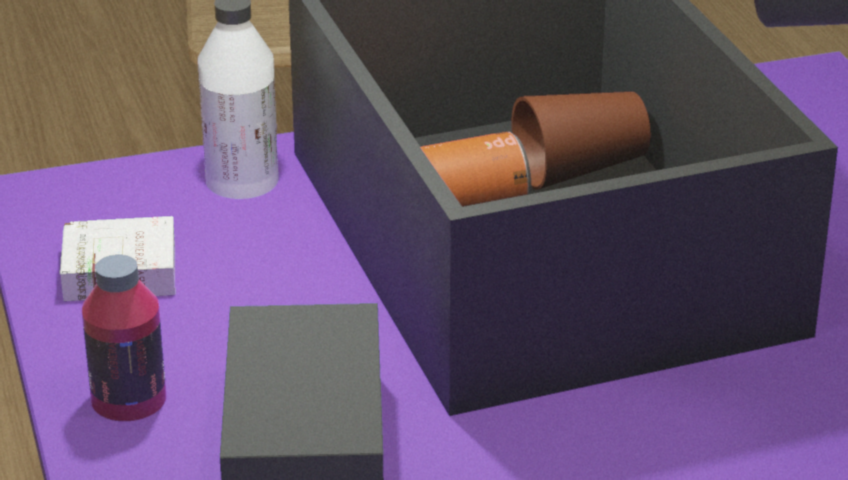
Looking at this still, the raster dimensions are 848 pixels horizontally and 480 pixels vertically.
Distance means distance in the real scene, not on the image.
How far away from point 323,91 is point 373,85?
11.7 cm

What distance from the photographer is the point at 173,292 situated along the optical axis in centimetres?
168.7

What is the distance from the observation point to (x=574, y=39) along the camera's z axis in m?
1.90

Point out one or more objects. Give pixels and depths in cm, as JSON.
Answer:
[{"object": "box", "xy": [302, 393], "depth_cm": 146.6}]

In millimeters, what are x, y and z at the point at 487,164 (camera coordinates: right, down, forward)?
(52, -62, 1741)

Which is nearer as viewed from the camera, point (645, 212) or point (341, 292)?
point (645, 212)

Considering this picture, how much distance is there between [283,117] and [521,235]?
82.88 inches

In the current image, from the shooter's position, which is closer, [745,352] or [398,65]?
[745,352]

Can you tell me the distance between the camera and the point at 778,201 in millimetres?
1557

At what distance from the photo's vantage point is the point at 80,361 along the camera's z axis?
1.61 m

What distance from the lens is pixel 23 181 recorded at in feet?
6.02

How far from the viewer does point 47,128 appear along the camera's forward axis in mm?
3535

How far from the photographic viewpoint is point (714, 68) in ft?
5.56

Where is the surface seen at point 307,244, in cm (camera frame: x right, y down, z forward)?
(-9.6, 0.4, 175.2)

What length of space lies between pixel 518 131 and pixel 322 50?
21.3 cm

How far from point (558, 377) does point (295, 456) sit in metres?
0.25

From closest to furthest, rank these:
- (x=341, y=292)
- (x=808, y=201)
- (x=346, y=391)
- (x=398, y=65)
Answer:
(x=346, y=391), (x=808, y=201), (x=341, y=292), (x=398, y=65)

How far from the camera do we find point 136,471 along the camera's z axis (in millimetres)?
1504
